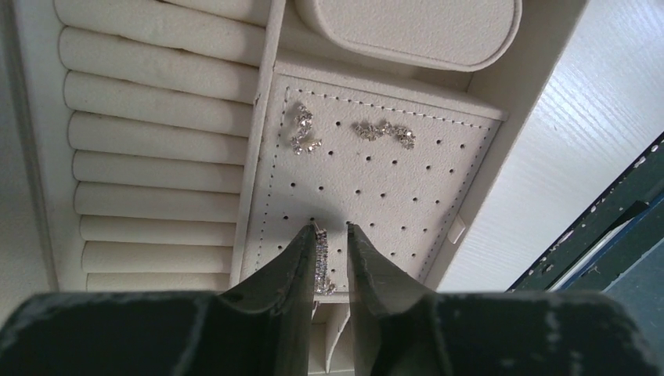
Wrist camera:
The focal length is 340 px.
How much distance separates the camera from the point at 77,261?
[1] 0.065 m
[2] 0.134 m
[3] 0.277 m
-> [2]
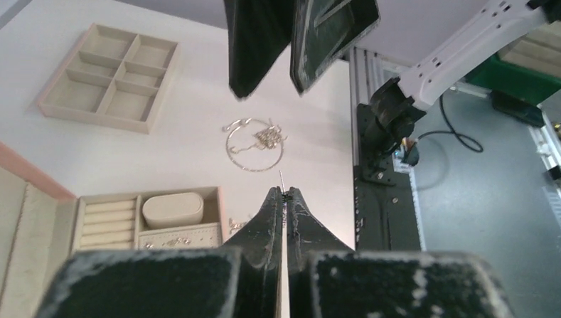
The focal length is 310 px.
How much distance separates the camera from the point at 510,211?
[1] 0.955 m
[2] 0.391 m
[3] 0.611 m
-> [3]
